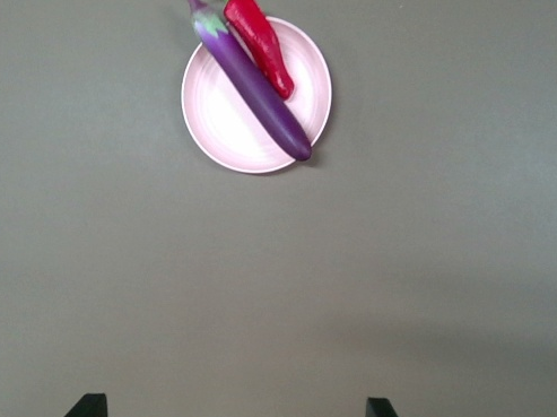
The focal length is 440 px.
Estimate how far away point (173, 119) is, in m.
0.615
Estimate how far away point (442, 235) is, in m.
0.602
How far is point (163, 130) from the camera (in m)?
0.619
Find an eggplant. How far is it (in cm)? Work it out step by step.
Location: (267, 105)
Edges: (232, 85), (257, 67)
Apparent size = sqrt((257 - 232)^2 + (85 - 67)^2) = 31 px
Real size ≈ 3.8 cm
Distance from the camera = focal length * real size / apparent size = 440 * 3.8 / 31 = 53.9 cm
